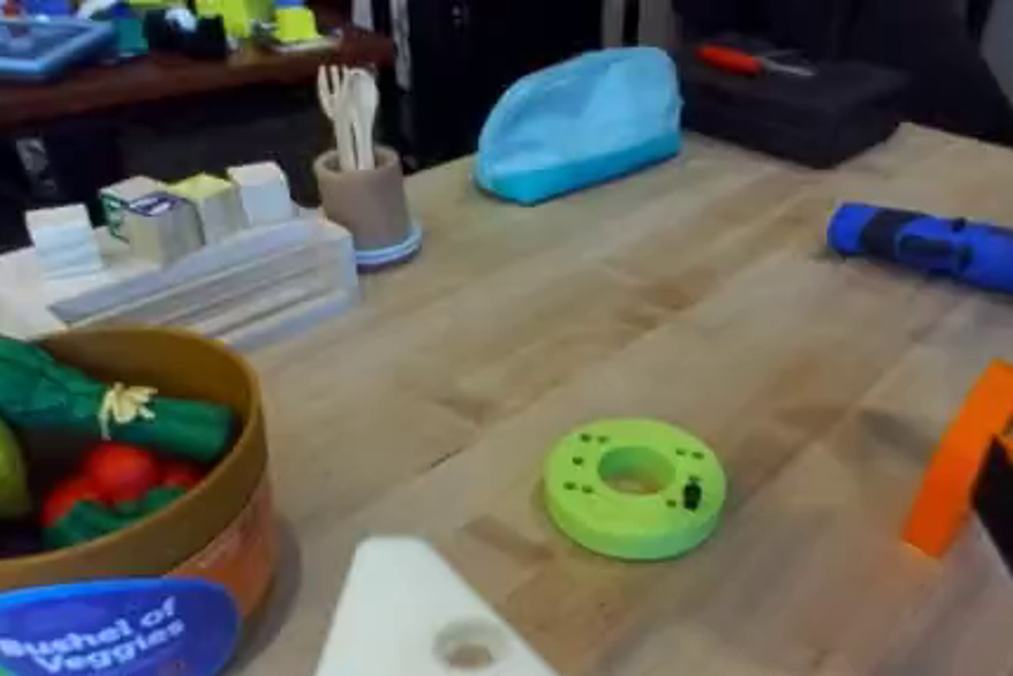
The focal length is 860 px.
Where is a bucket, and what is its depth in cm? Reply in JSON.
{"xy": [76, 578], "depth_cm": 26.2}
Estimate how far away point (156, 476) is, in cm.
33.7
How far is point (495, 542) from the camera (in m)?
0.403
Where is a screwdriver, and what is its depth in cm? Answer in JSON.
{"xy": [978, 250], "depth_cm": 60.4}
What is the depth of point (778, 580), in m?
0.391
